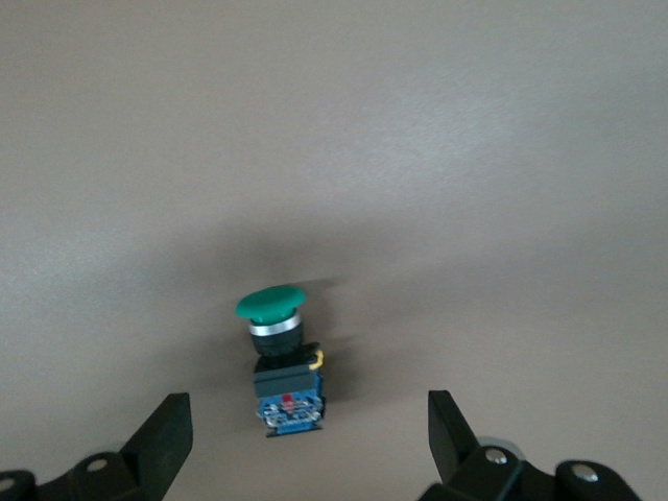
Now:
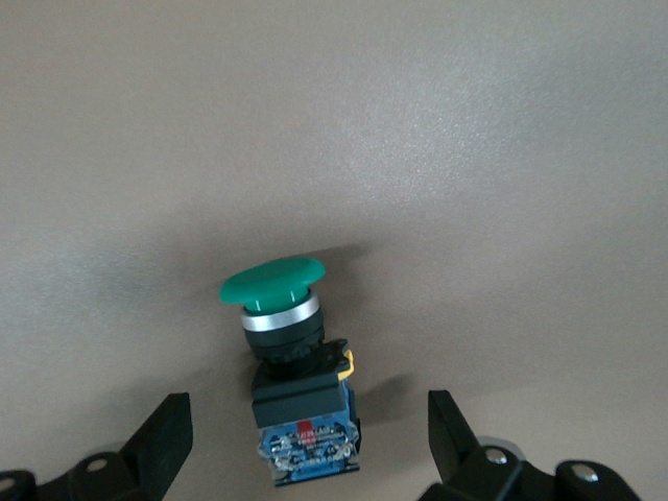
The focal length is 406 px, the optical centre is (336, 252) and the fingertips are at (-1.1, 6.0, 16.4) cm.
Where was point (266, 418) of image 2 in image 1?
[262, 391]
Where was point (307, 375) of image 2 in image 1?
[290, 364]
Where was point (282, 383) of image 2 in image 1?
[273, 370]
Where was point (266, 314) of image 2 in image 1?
[265, 325]
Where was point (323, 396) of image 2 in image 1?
[299, 379]
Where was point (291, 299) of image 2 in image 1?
[282, 316]
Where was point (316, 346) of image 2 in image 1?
[297, 346]
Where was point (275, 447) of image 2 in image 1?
[267, 411]
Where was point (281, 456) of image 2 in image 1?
[270, 417]
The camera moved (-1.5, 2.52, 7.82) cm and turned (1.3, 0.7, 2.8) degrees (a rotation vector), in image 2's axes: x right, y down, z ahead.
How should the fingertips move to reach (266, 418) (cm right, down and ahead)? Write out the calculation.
Match in image 1: (262, 391)
Lens distortion: small, but there's too little parallax to triangulate reliably
Depth: about 15.0 cm
Right of the camera = (x - centre x) * depth / focal length = (266 - 336) * 15.0 / 406 = -2.6 cm
Down from the camera = (y - centre y) * depth / focal length = (418 - 252) * 15.0 / 406 = 6.1 cm
Offset = (right, down, depth) - fingertips = (-2.6, 6.1, 15.0) - (-1.1, 6.0, 16.4) = (-1.5, 0.1, -1.4) cm
Would closing now pinch that exact spot? yes
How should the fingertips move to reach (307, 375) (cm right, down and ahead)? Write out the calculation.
Match in image 1: (290, 364)
Lens distortion: small
Corrected for the turn = (290, 364) rotated by (-1.3, -0.7, -2.8) degrees = (290, 376)
Disparity in x = 290 - 307 = -17 px
Pixels from centre = 290 - 336 = -46 px
Depth = (focal length * move right - pixels from centre * move ahead) / disparity = (406 * (-1.5) - (-46) * 7.82) / (-17) = (-609 - (-359.72)) / (-17) = -249.28 / (-17) = 14.7 cm
Right of the camera = (x - centre x) * depth / focal length = (307 - 336) * 14.7 / 406 = -1.0 cm
Down from the camera = (y - centre y) * depth / focal length = (375 - 252) * 14.7 / 406 = 4.5 cm
Offset = (right, down, depth) - fingertips = (-1.0, 4.5, 14.7) - (-1.1, 6.0, 16.4) = (0.1, -1.5, -1.7) cm
Would closing now pinch that exact spot? maybe
